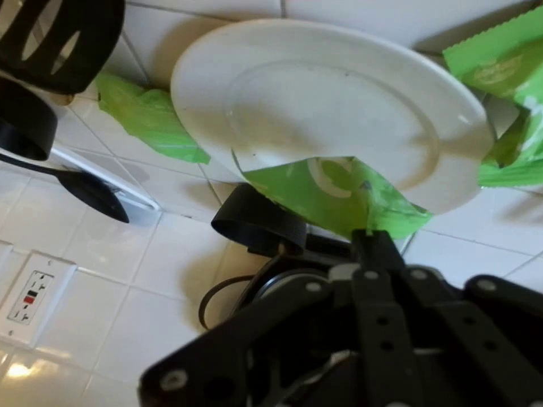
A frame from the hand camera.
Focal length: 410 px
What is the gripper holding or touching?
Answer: Apparently a green packet
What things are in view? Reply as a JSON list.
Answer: ["white plate", "green packets", "black slotted utensil", "other black utensils", "power outlet", "white tiles", "black gripper", "black cable"]
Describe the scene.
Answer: A black gripper reaches over a white tiled surface toward a white plate and several bright green packets. Black utensils, including a slotted one, are at the left. A white power outlet with a red button is on the tiles at the lower left.
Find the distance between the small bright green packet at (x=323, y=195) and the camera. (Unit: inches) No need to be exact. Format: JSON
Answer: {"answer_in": 7}
